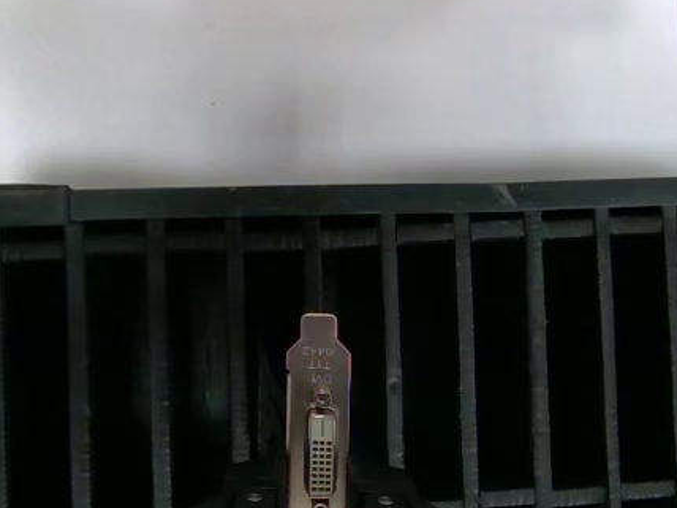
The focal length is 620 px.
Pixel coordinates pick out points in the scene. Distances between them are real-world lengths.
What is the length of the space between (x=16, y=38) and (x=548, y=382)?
0.398 metres

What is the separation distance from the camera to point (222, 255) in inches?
12.39

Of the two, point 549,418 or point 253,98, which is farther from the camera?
point 253,98

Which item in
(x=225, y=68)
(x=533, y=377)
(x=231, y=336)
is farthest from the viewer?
(x=225, y=68)

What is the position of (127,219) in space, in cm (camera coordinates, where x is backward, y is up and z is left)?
(-27.8, 1.6, 9.8)

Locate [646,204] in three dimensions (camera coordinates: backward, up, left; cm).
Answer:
(-32.1, 2.5, -15.2)

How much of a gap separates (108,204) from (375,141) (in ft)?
0.730

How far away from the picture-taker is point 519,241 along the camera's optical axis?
1.102ft

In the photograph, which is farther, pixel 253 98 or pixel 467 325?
pixel 253 98

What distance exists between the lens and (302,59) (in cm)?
43.2

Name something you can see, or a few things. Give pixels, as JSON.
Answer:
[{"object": "graphics card", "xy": [318, 466]}]

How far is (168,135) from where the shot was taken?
1.362ft

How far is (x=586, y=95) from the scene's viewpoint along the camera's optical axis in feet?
1.556

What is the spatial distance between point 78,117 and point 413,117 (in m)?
0.235

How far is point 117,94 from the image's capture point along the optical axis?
1.337 feet

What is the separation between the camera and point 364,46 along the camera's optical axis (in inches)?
17.33

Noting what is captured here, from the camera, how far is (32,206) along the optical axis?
262mm

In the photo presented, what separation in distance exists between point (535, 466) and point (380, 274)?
12.8cm
